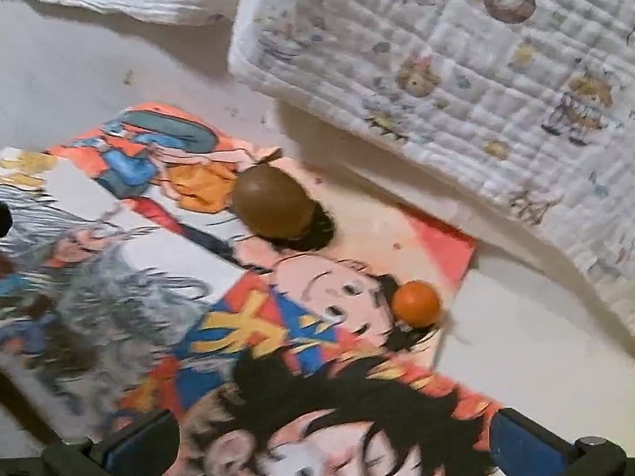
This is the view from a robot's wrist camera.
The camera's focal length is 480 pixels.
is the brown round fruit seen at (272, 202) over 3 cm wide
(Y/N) Y
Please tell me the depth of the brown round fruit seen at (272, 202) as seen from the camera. 34.8 cm
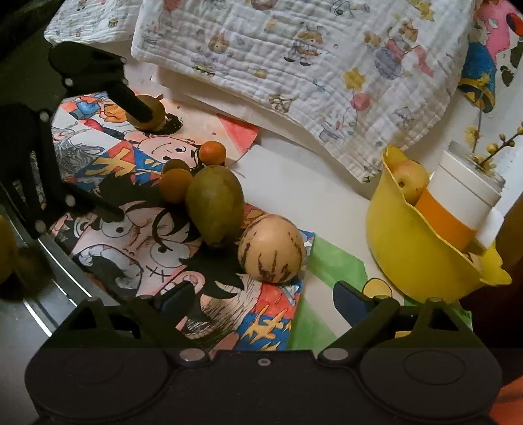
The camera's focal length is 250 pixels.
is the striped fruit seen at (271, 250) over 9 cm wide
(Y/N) N
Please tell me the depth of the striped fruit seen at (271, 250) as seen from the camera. 17.5 cm
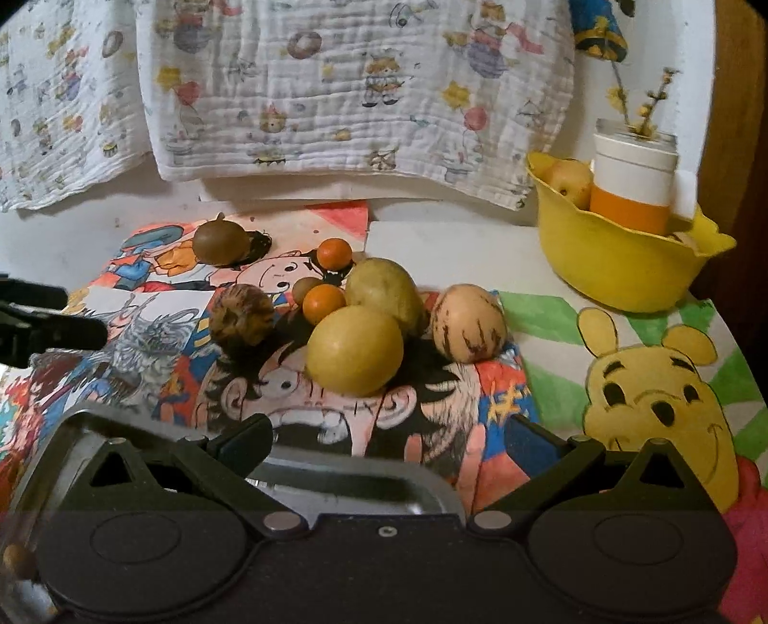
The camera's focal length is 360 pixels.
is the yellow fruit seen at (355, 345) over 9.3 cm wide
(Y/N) N
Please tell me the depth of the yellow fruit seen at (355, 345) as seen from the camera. 20.8 cm
